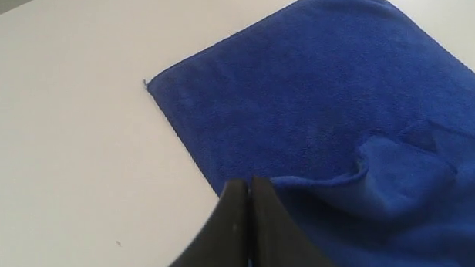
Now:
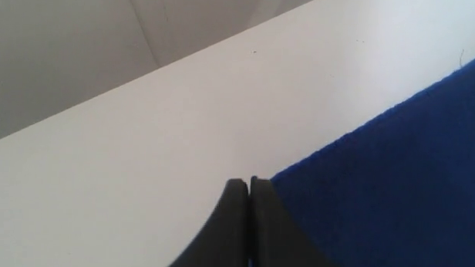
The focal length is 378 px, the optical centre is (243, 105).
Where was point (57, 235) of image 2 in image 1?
[16, 98]
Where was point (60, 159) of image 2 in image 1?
[13, 45]
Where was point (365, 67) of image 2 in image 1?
out of view
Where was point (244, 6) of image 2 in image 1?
out of view
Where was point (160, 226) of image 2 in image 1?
[103, 86]
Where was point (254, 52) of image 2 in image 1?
out of view
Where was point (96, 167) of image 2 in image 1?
[45, 49]
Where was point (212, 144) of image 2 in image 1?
[145, 27]
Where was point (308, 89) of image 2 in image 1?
out of view
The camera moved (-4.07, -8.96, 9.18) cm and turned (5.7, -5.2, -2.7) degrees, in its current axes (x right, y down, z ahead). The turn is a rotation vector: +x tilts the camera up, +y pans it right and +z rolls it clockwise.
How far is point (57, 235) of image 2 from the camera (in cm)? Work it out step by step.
In image 1: (16, 98)
Lens distortion: small
Corrected for the turn = (16, 98) rotated by (-5.7, 5.2, 2.7) degrees = (60, 126)
Shift in y = 126 − 235 = -109 px
Pixels from centre = 126 − 105 = 21 px
Depth = (focal length × move down − pixels from centre × move ahead) ÷ shift = (378 × (-8.96) − 21 × 9.18) ÷ (-109) = (-3386.88 − 192.78) ÷ (-109) = -3579.66 ÷ (-109) = 32.8 cm
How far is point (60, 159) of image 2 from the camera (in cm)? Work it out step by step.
In image 1: (13, 45)
Lens distortion: small
Corrected for the turn = (13, 45) rotated by (-5.7, 5.2, 2.7) degrees = (62, 76)
Shift in y = 76 − 159 = -83 px
Pixels from centre = 76 − 105 = -29 px
Depth = (focal length × move down − pixels from centre × move ahead) ÷ shift = (378 × (-8.96) − (-29) × 9.18) ÷ (-83) = (-3386.88 − (-266.22)) ÷ (-83) = -3120.66 ÷ (-83) = 37.6 cm
